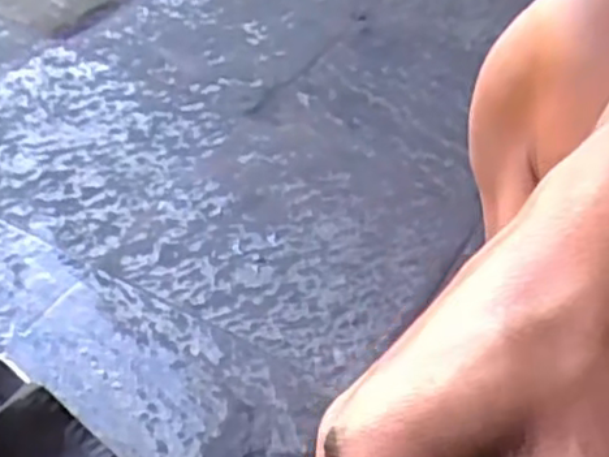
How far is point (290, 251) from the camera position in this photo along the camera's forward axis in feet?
2.840

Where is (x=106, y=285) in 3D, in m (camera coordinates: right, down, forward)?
(-0.190, 0.056, 0.808)

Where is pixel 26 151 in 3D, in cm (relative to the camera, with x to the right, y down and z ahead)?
(-30.5, -8.2, 93.3)

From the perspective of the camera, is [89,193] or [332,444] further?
[89,193]

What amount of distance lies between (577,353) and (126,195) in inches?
29.22

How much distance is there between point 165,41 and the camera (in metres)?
1.113

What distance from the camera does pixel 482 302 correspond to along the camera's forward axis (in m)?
0.218

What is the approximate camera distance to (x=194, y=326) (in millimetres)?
783

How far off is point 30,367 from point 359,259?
1.105ft

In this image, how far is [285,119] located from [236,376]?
15.10 inches

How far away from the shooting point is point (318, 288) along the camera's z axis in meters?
0.834

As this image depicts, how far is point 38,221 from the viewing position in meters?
0.859

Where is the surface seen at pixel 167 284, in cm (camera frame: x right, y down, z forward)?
(-13.3, 5.5, 81.7)

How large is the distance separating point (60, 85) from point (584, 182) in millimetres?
878

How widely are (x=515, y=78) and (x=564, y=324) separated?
0.833 feet

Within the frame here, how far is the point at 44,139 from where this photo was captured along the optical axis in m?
0.948

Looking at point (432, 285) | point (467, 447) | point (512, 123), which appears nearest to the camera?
point (467, 447)

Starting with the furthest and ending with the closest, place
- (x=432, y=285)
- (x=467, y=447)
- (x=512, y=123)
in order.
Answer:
(x=432, y=285) > (x=512, y=123) > (x=467, y=447)

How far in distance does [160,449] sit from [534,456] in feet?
1.738

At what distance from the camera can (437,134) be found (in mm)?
1037

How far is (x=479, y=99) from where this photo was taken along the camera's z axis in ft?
1.538
